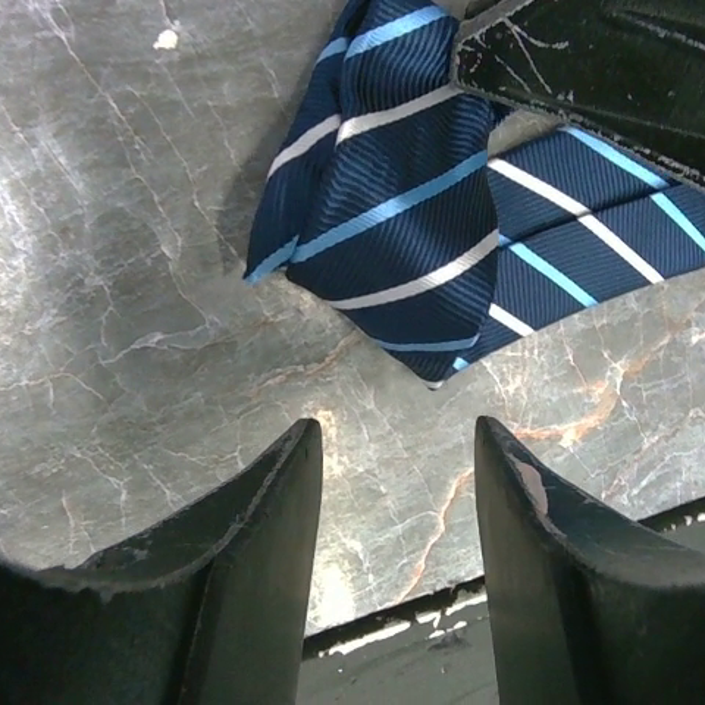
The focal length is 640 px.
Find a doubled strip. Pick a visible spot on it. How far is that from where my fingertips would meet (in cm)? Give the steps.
Where the fingertips would meet: at (395, 433), depth ~ 14.9 cm
Doubled strip: at (409, 290), depth ~ 13.7 cm
Forward = object depth - fingertip depth = 13.7 - 14.9 = -1.2 cm
Right of the fingertips ~ 0.3 cm
Down from the fingertips ~ -3.2 cm
Distance = sqrt(forward**2 + right**2 + down**2) = sqrt((-1.2)**2 + 0.3**2 + (-3.2)**2) = 3.4 cm
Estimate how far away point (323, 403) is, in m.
0.170
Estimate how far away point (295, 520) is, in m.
0.108
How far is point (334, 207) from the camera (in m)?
0.130
